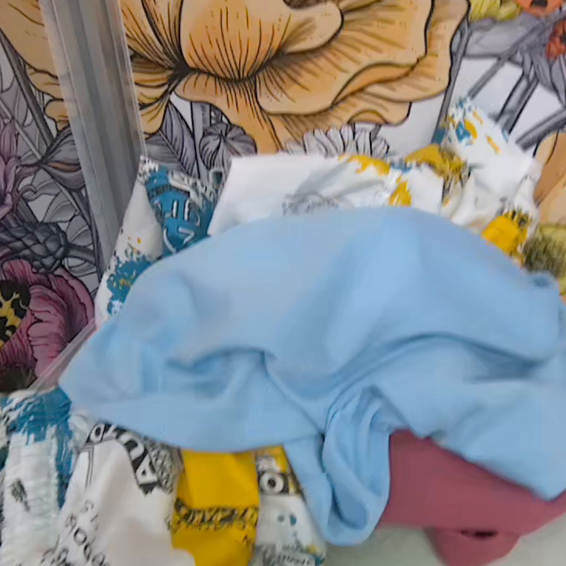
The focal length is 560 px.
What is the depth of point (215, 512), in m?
0.26
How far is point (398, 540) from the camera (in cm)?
31.3
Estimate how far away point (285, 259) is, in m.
0.28
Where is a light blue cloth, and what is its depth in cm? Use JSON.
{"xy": [318, 333], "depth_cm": 26.1}
